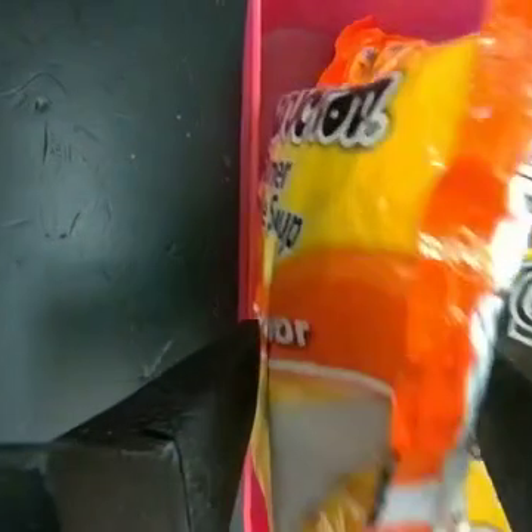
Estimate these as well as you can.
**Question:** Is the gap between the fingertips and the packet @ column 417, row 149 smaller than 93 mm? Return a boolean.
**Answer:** True

